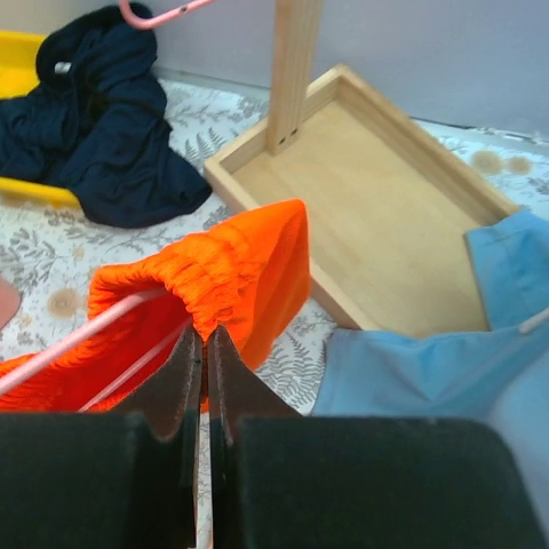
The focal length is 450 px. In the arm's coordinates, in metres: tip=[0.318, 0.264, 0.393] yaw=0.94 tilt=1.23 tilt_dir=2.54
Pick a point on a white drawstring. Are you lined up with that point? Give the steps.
White drawstring: at (544, 315)
Where the gripper would land, going straight down: (242, 413)
Gap right in the picture ≈ 0.277 m
Gap up in the picture ≈ 0.075 m
Picture right, in the arm's axes = (cos(yaw), sin(yaw)) = (cos(0.94), sin(0.94)) = (0.590, 0.808)
Picture up, in the arm's axes = (-sin(yaw), cos(yaw)) = (-0.808, 0.590)
Move = gap right × picture right + gap up × picture up = 0.277 × (0.590, 0.808) + 0.075 × (-0.808, 0.590) = (0.103, 0.268) m
Goal = tip + move = (0.318, 0.264) + (0.103, 0.268) = (0.421, 0.532) m
Length of the move = √(0.103² + 0.268²) = 0.287 m
Lined up (within 0.02 m)? 0.287 ≥ 0.02, so no
